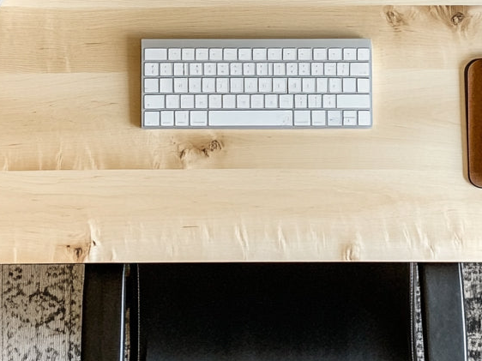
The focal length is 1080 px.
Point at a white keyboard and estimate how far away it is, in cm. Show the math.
Location: (257, 83)
Edges: (141, 83), (371, 83)
Apparent size = 371 - 141 = 230 px
Physical size ≈ 28.2 cm
Distance = focal length × physical size / apparent size = 1080 × 28.2 / 230 = 132.4 cm
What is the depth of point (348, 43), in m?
1.334
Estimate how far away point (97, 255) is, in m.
1.314
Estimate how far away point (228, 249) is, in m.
1.320
